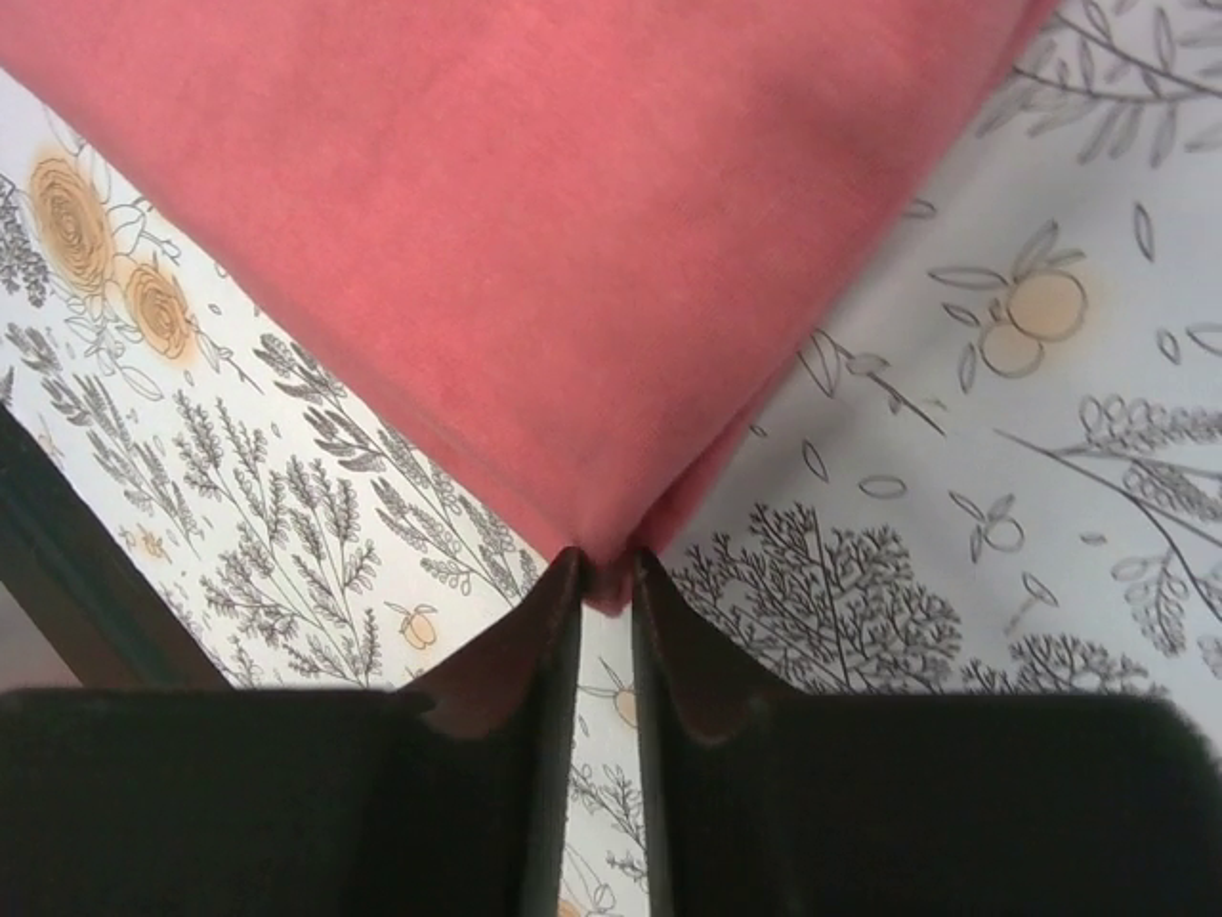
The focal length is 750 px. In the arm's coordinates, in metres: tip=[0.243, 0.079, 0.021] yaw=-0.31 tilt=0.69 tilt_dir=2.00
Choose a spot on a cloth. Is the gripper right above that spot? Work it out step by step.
Cloth: pixel (558, 228)
Going straight down, the gripper lands at: (604, 563)
Gap right in the picture ≈ -0.007 m
Gap up in the picture ≈ 0.064 m
Picture right, in the arm's axes = (cos(yaw), sin(yaw)) = (cos(-0.31), sin(-0.31)) = (0.952, -0.305)
Picture up, in the arm's axes = (-sin(yaw), cos(yaw)) = (0.305, 0.952)
Move = gap right × picture right + gap up × picture up = -0.007 × (0.952, -0.305) + 0.064 × (0.305, 0.952) = (0.013, 0.063) m
Goal = tip + move = (0.243, 0.079) + (0.013, 0.063) = (0.256, 0.142) m
Length of the move = √(0.013² + 0.063²) = 0.064 m
Lined up (within 0.02 m)? 0.064 ≥ 0.02, so no
